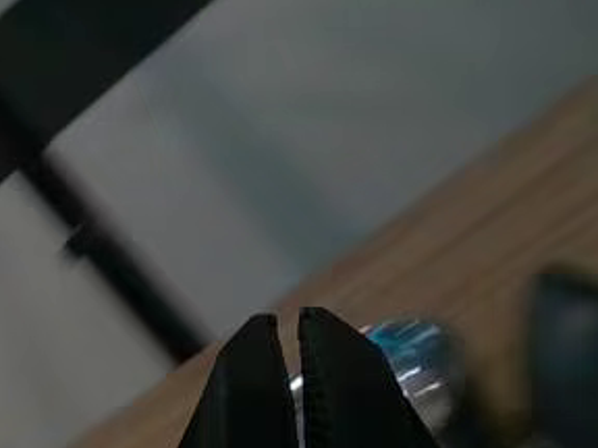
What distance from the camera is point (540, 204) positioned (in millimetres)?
598

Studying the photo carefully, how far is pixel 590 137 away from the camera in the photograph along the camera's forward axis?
648 mm

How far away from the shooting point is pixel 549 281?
0.329m

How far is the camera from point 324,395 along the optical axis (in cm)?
8.4
